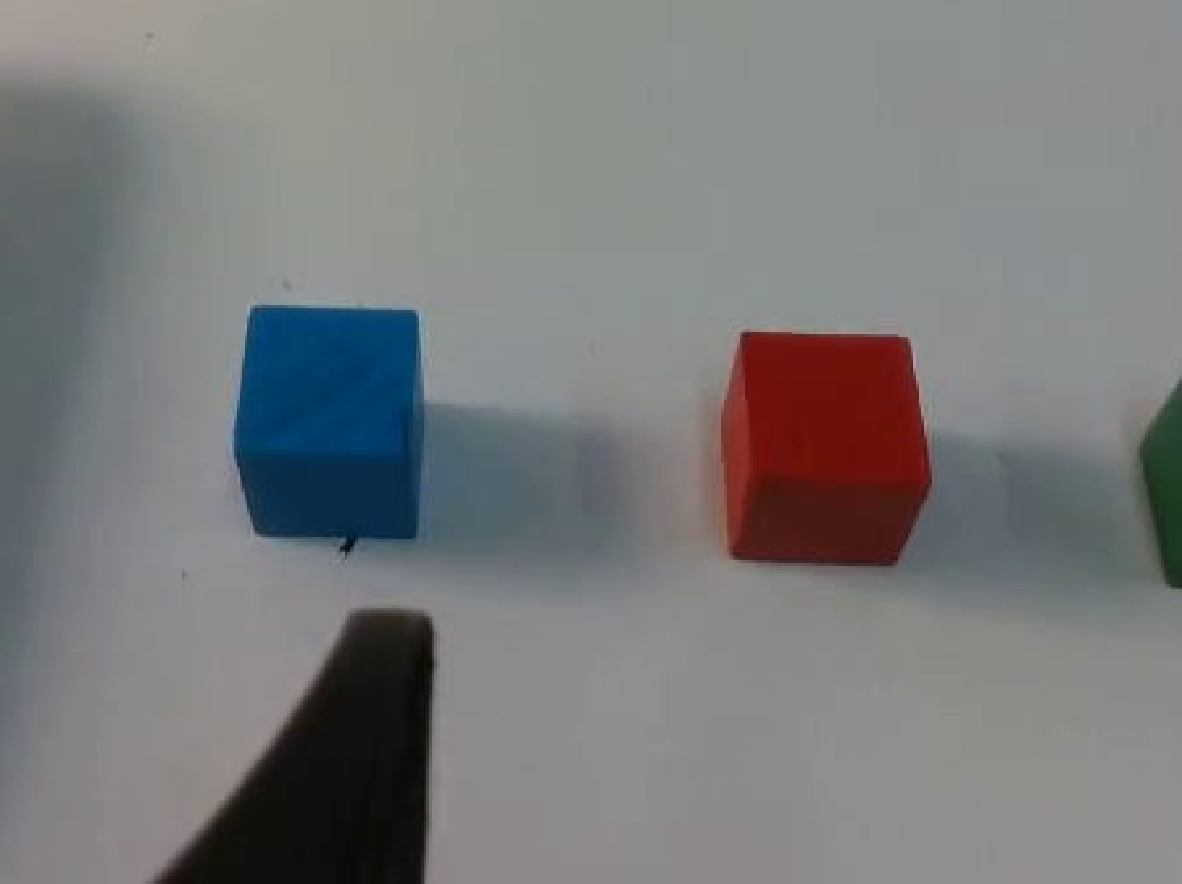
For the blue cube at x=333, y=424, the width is 4.9 cm.
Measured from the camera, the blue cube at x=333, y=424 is 42.1 cm away.
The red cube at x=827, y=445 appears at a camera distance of 41.9 cm.
